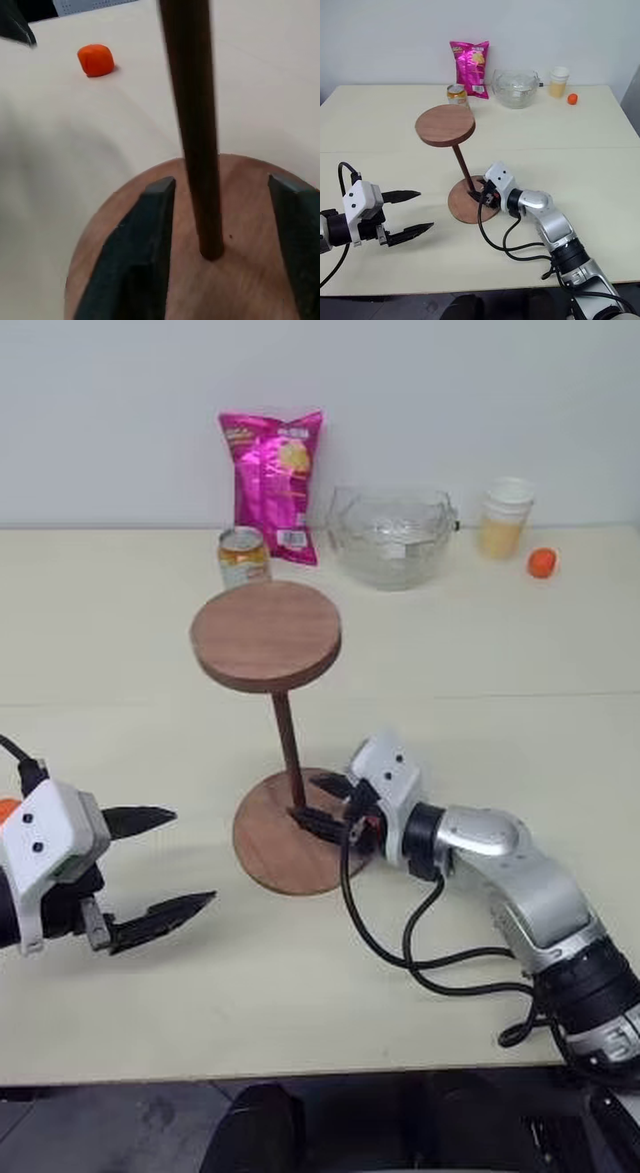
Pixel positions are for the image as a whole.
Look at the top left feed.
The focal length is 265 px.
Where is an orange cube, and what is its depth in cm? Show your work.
Location: (95, 59)
Opposite edges: (81, 66), (111, 53)
Size in the image = sqrt((111 - 81)**2 + (66 - 53)**2) = 33 px
Physical size ~ 4.1 cm
Depth = focal length * physical size / size in the image = 265 * 4.1 / 33 = 32.9 cm
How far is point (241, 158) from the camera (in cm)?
16.9
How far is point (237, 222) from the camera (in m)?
0.136
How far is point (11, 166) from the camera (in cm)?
22.4
